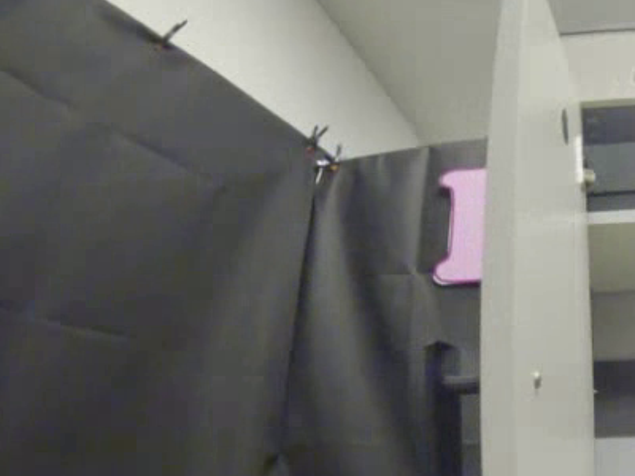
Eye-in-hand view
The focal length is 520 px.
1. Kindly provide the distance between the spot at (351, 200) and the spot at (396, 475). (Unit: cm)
93 cm
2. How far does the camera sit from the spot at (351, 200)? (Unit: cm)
161 cm
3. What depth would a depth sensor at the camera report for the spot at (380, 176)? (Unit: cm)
162 cm
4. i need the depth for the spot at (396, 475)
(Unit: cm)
107 cm
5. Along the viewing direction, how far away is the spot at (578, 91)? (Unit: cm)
57 cm
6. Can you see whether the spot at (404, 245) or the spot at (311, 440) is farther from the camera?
The spot at (404, 245)
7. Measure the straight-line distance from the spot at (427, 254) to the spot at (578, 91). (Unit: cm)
85 cm
